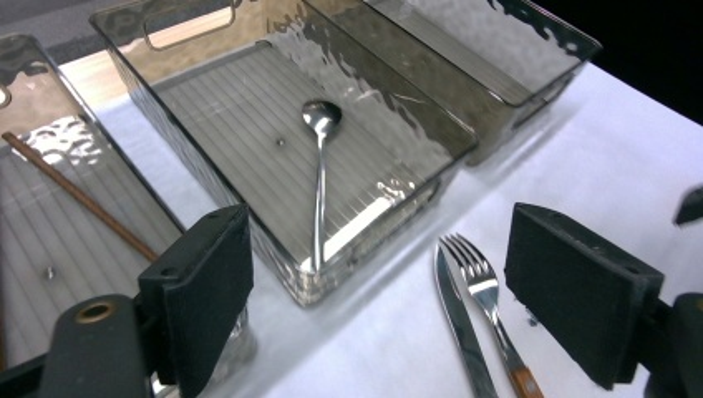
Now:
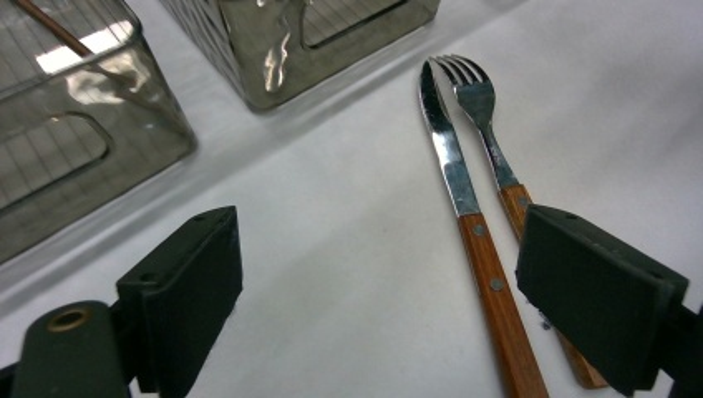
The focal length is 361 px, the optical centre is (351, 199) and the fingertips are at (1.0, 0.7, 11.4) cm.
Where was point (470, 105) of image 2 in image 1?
[479, 294]
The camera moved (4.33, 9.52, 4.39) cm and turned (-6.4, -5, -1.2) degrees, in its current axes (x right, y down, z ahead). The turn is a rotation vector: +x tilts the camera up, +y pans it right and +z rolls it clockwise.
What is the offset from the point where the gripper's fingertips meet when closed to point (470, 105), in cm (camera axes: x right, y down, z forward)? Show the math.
Same point in image 1: (479, 294)
Lens distortion: small
Corrected for the turn = (479, 294) rotated by (6.4, 5, 1.2) degrees = (511, 257)
Shift in y = 257 − 105 = 152 px
Pixels from centre = 257 − 199 = 58 px
Depth = (focal length × move down − pixels from centre × move ahead) ÷ shift = (361 × 9.52 − 58 × 4.39) ÷ 152 = (3436.72 − 254.62) ÷ 152 = 3182.1 ÷ 152 = 20.9 cm
Right of the camera = (x − centre x) × depth ÷ focal length = (470 − 351) × 20.9 ÷ 361 = 6.9 cm
Down from the camera = (y − centre y) × depth ÷ focal length = (105 − 199) × 20.9 ÷ 361 = -5.4 cm
From the fingertips = (right, down, depth) − fingertips = (6.9, -5.4, 20.9) − (1.0, 0.7, 11.4) = (5.9, -6.1, 9.5) cm
Would the fingertips close on that exact spot? no
